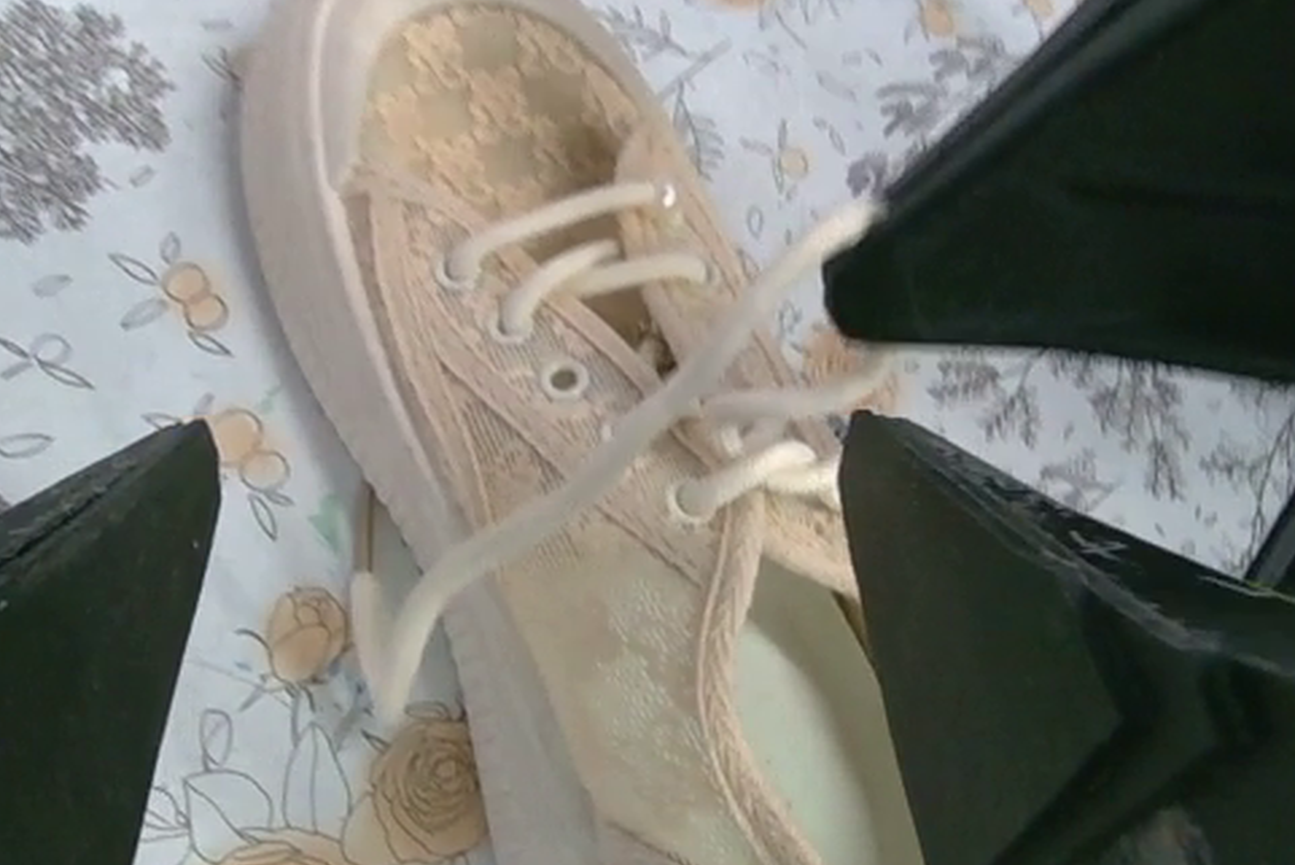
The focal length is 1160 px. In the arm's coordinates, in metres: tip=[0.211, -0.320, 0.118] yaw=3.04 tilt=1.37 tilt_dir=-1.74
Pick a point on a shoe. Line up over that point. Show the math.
Shoe: pixel (518, 305)
Spot straight below the gripper: (367, 619)
Gap right in the picture ≈ 0.013 m
Gap up in the picture ≈ 0.046 m
Picture right, in the arm's axes = (cos(yaw), sin(yaw)) = (cos(3.04), sin(3.04)) = (-0.995, 0.101)
Picture up, in the arm's axes = (-sin(yaw), cos(yaw)) = (-0.101, -0.995)
Move = gap right × picture right + gap up × picture up = 0.013 × (-0.995, 0.101) + 0.046 × (-0.101, -0.995) = (-0.018, -0.044) m
Target = tip + move = (0.211, -0.320) + (-0.018, -0.044) = (0.193, -0.364) m
Distance to move = √((-0.018)² + (-0.044)²) = 0.048 m
Lined up before the move (within 0.02 m)? 0.048 ≥ 0.02, so no
